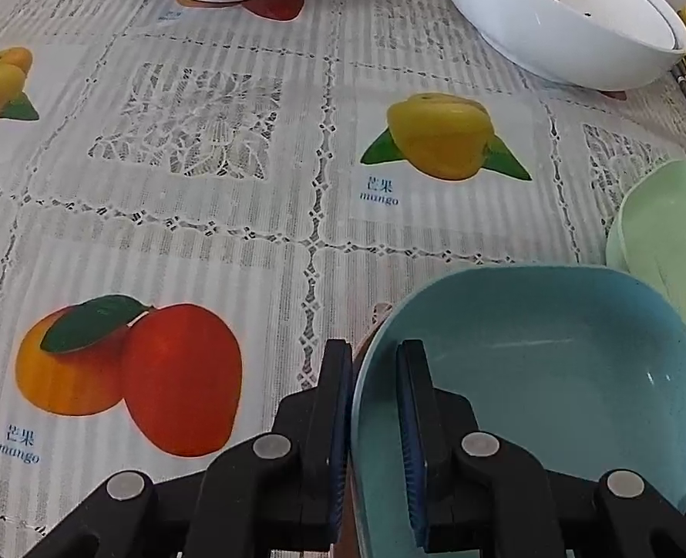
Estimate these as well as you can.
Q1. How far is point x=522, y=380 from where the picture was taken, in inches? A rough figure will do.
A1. 6

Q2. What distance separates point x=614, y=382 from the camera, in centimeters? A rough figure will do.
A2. 15

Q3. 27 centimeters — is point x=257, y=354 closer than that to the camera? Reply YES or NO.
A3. YES.

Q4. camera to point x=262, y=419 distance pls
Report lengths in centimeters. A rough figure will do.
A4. 15

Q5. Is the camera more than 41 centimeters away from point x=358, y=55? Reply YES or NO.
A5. NO.

